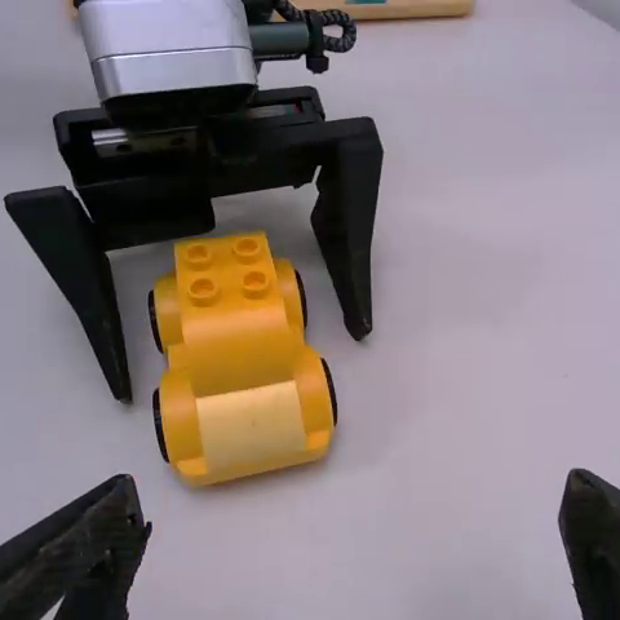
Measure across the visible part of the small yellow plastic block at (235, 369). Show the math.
Real span ≈ 8.0 cm
Edges: (208, 240), (258, 472)
Apparent span = √((258 − 208)² + (472 − 240)²) = 237 px
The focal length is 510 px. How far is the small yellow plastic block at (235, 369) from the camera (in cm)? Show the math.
Distance from the camera = focal length × real span / apparent span = 510 × 8.0 / 237 = 17.2 cm
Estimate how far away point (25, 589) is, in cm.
6.3
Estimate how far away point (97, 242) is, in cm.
20.8
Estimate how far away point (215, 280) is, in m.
0.16
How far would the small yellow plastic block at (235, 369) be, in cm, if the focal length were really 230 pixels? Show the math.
Distance from the camera = focal length × real span / apparent span = 230 × 8.0 / 237 = 7.8 cm
